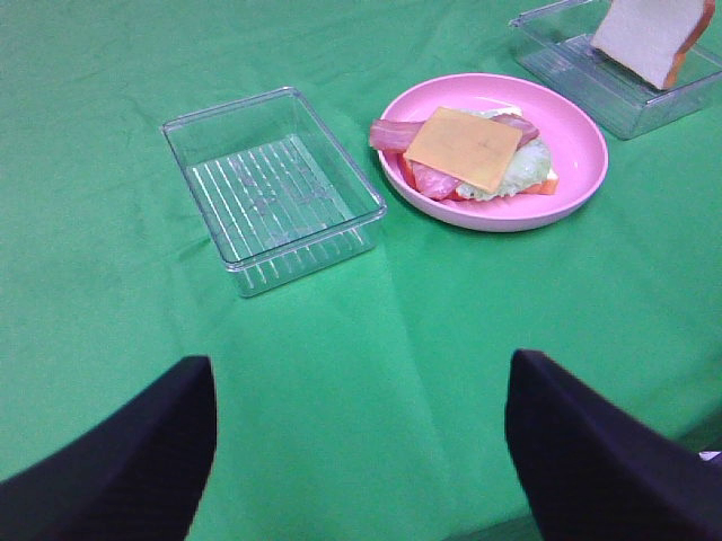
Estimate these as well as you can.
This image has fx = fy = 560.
After spinning the image half a turn, is the plate @ 572,135 on the right-hand side?
A) yes
B) no

B

Suppose another picture is butted against this photo's right edge. Is the plate @ 572,135 nearer that shared border than the opposite edge?
A) no
B) yes

B

